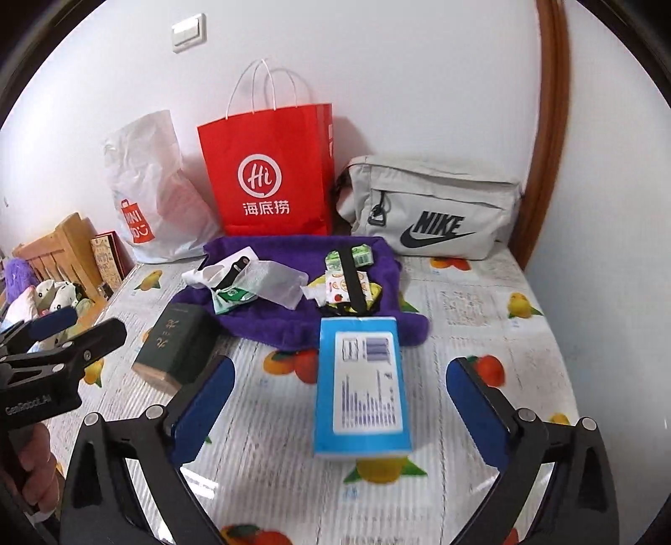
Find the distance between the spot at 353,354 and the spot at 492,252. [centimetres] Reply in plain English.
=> In the real scene, the spot at 353,354 and the spot at 492,252 are separated by 42.6 centimeters, point to point.
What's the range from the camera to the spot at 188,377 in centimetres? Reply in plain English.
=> The spot at 188,377 appears at a camera distance of 27.3 centimeters.
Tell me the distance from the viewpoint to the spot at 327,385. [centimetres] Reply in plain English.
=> From where the picture was taken, the spot at 327,385 is about 24.2 centimeters away.
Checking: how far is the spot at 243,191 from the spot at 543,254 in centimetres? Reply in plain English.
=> The segment joining the spot at 243,191 and the spot at 543,254 has a length of 70.6 centimeters.
